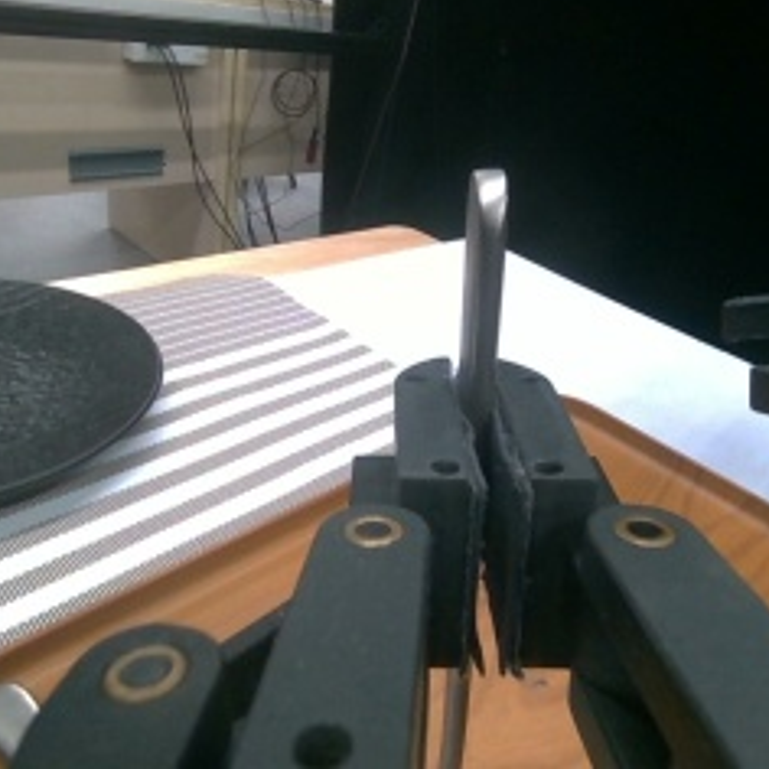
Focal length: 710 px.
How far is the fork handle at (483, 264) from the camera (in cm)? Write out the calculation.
Actual size: about 3.2 cm
Edge pixels: (475, 425), (489, 171)
Size in pixels = sqrt((489 - 475)^2 + (425 - 171)^2) = 254 px
Depth = focal length * actual size / size in pixels = 710 * 3.2 / 254 = 8.9 cm
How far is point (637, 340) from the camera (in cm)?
57.8
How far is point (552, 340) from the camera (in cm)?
55.1
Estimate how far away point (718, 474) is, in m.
0.40
